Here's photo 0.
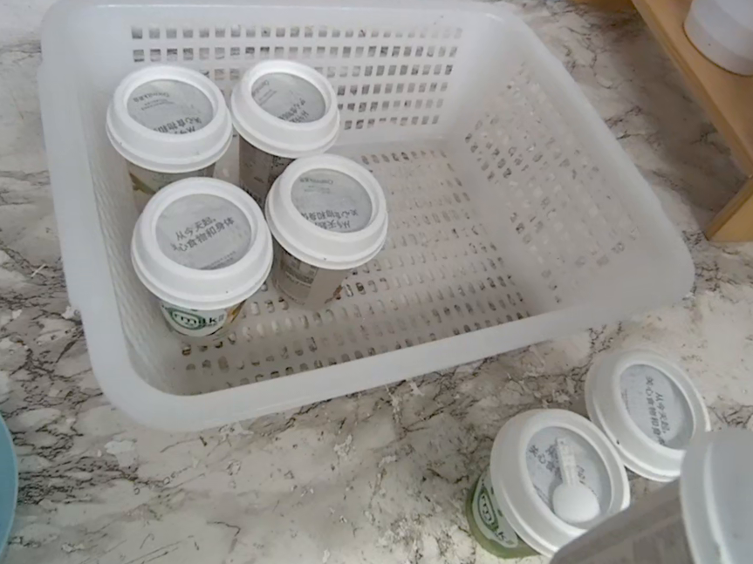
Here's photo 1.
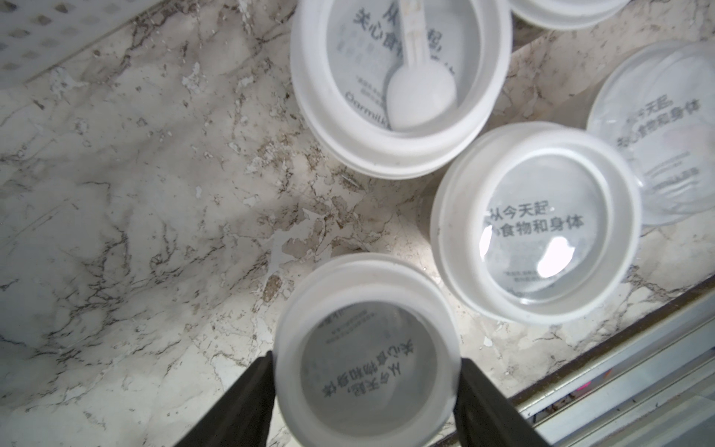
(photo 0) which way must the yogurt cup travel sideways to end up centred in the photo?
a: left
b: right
b
